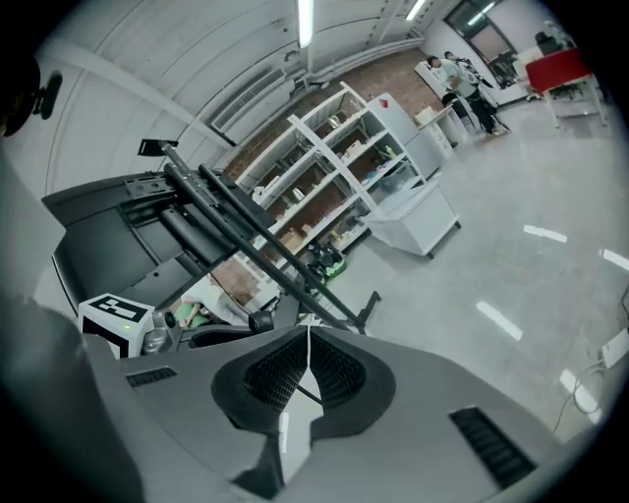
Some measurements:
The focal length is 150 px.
### Tell me which of the point at x=297, y=154 and the point at x=365, y=256 sits nearer to the lens.
the point at x=365, y=256

### What depth does the camera see the point at x=273, y=132 at? In metres, please.
2.1 meters

### What's the z-distance of the point at x=294, y=120 from the camera? In metres, please.
1.6 meters

### I want the depth gap: how far behind the point at x=376, y=241 is the point at x=259, y=275? In metres, please.
0.4 meters

